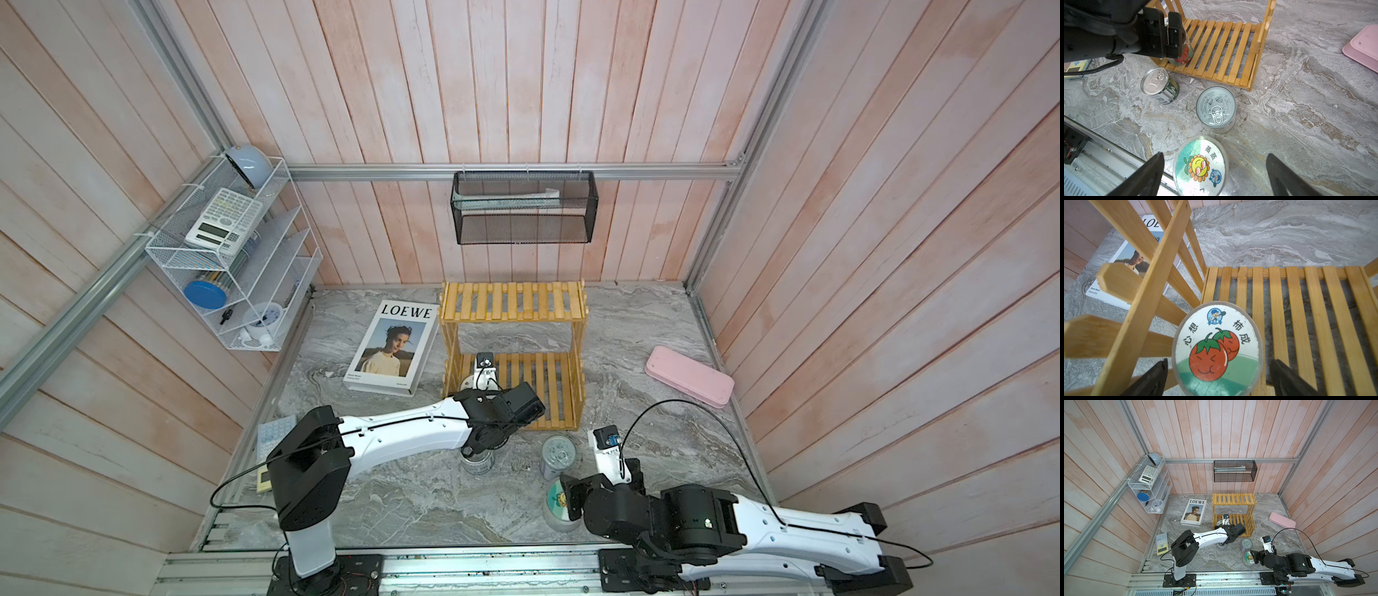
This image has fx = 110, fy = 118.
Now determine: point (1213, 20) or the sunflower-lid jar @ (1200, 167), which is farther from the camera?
Point (1213, 20)
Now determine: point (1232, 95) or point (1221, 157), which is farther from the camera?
Point (1232, 95)
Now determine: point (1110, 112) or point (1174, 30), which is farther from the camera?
Point (1110, 112)
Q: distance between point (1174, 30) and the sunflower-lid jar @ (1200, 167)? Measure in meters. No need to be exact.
Roughly 0.21 m
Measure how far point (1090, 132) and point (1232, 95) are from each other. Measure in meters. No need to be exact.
Roughly 0.42 m
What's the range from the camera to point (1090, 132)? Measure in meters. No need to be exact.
Roughly 0.32 m
